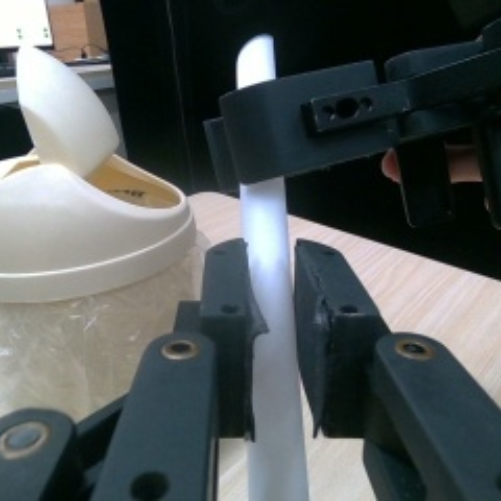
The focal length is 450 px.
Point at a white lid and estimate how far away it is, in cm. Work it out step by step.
Position in the image: (63, 232)
Opposite edges: (38, 75), (82, 294)
Size in the image = sqrt((82 - 38)^2 + (294 - 75)^2) = 223 px
Actual size ≈ 10.4 cm
Depth = focal length * actual size / size in the image = 450 * 10.4 / 223 = 21.0 cm
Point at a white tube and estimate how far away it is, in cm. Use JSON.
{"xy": [276, 454], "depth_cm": 8.8}
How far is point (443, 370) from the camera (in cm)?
6.5
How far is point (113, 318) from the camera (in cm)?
22.1
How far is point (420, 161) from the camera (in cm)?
17.9
